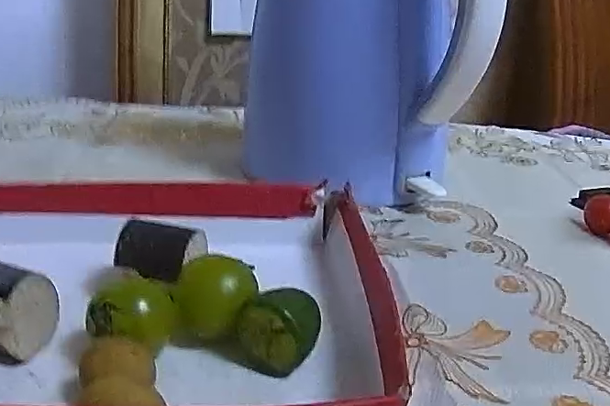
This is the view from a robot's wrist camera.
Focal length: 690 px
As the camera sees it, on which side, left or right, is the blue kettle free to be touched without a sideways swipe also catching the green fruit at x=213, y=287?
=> right
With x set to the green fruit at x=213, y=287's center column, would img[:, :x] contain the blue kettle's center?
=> no
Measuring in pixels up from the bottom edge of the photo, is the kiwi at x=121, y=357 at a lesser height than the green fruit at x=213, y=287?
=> yes
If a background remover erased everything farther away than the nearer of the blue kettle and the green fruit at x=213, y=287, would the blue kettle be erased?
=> yes
